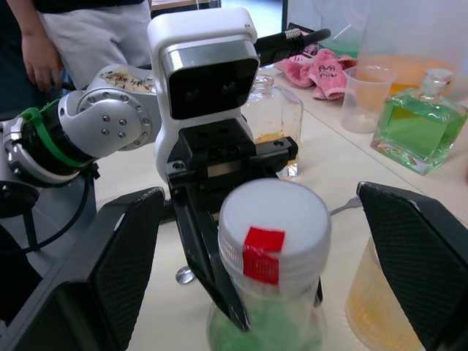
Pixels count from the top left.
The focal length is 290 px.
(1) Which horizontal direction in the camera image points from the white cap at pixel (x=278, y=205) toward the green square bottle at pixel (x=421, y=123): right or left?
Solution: right
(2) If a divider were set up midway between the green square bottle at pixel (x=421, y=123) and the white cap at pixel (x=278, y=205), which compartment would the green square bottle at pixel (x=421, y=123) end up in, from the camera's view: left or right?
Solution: right
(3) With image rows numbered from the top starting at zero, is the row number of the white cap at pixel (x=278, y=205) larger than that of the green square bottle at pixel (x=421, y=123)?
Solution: yes
